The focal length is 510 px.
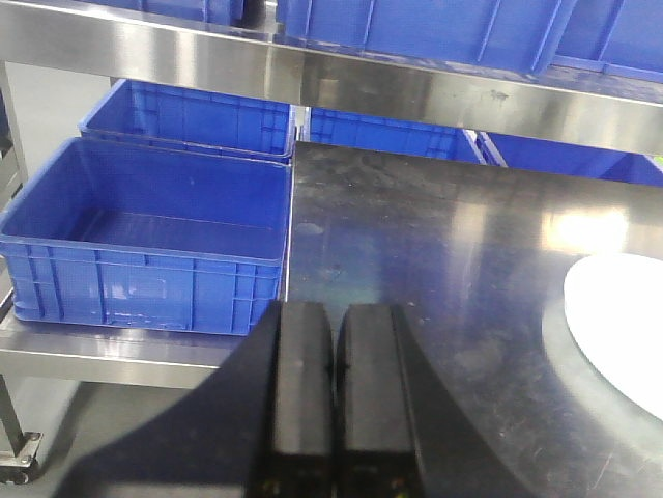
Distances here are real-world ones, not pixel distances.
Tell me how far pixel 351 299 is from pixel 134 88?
116.2 cm

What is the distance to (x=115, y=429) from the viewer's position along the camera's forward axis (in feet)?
3.696

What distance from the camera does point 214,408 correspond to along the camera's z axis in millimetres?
77

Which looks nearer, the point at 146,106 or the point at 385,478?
the point at 385,478

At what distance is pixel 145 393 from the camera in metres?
1.208

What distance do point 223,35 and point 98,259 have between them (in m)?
0.419

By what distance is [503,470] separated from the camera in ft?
0.221

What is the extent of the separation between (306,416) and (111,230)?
3.413ft

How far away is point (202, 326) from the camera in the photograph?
85.3 centimetres

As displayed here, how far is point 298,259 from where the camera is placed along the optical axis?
0.406 m

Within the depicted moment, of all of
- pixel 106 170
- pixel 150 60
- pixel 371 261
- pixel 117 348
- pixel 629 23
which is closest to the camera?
pixel 371 261

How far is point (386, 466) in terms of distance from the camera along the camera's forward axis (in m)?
0.076

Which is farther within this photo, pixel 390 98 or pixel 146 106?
pixel 146 106

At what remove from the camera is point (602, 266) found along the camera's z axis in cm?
46.1

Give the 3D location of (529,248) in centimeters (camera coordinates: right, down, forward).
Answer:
(19.2, 1.7, 46.0)

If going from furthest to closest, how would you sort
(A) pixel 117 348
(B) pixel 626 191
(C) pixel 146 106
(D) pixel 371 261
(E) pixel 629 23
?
(C) pixel 146 106 > (A) pixel 117 348 > (E) pixel 629 23 > (B) pixel 626 191 > (D) pixel 371 261

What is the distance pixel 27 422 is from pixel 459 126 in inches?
43.10

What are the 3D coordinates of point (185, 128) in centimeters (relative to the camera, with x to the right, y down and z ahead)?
(-37.6, -28.4, 141.0)

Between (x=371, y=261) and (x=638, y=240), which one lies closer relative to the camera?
(x=371, y=261)

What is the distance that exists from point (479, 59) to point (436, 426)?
22.08 inches

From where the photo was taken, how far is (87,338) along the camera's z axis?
2.666 feet

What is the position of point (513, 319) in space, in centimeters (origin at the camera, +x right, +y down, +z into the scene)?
(14.7, 6.8, 38.3)

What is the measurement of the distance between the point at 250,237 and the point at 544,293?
75.4cm
